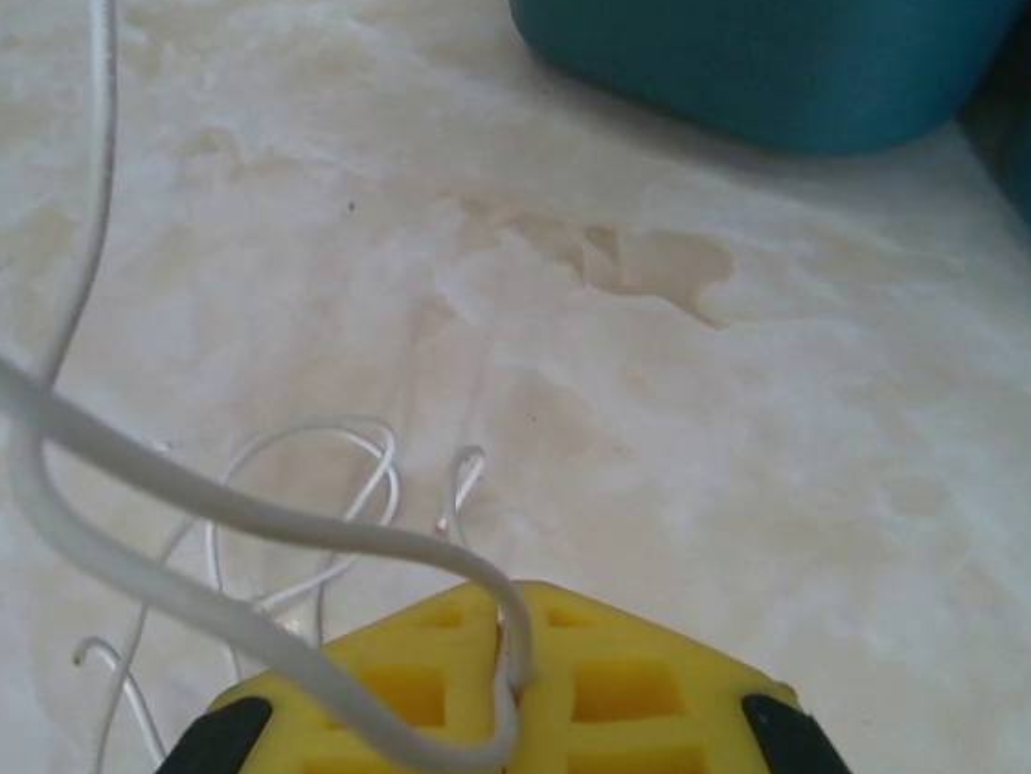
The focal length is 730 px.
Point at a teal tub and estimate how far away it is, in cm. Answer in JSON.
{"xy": [807, 26], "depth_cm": 15.6}
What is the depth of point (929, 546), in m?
0.14
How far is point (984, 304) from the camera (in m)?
0.17
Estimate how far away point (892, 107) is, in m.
0.17
